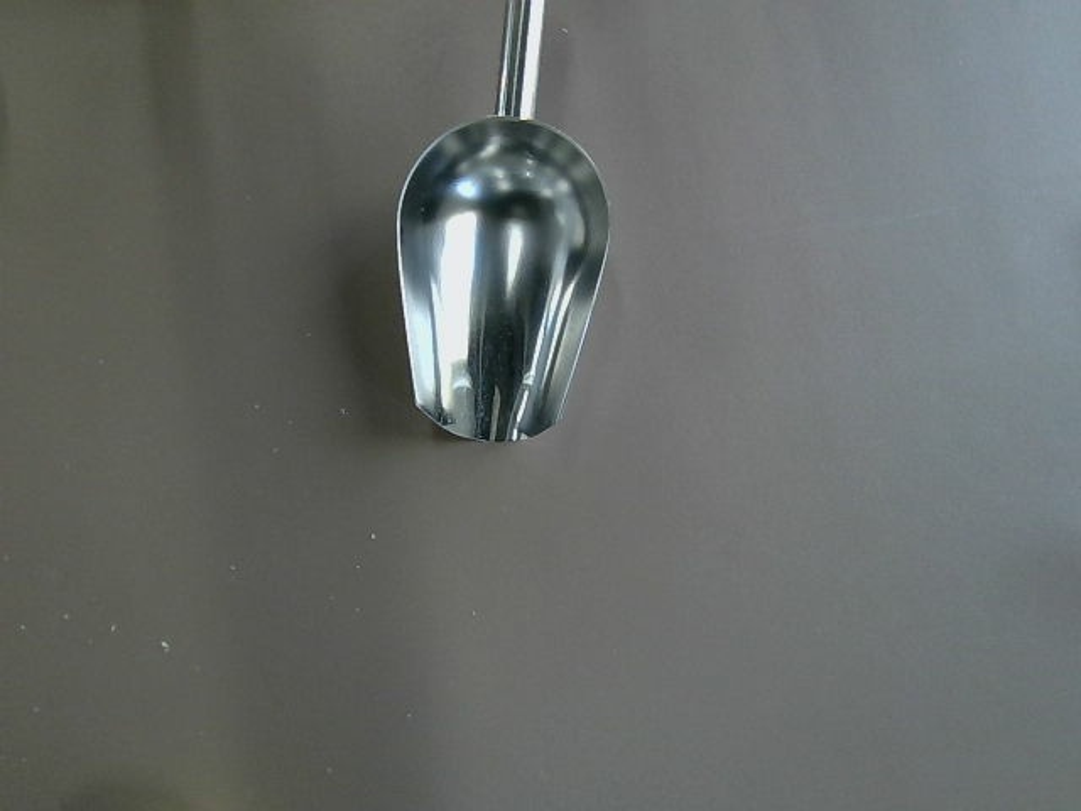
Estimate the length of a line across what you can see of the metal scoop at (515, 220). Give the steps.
Real size ≈ 9.5 cm
Opposite edges: (399, 220), (607, 220)
Size in pixels = 607 − 399 = 208 px
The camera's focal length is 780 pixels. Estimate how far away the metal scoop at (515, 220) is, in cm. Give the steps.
Distance from the camera = focal length × real size / size in pixels = 780 × 9.5 / 208 = 35.6 cm
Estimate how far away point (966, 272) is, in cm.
38.8
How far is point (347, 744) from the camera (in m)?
0.372
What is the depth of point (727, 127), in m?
0.397
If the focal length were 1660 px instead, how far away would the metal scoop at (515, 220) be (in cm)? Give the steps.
Distance from the camera = focal length × real size / size in pixels = 1660 × 9.5 / 208 = 75.8 cm
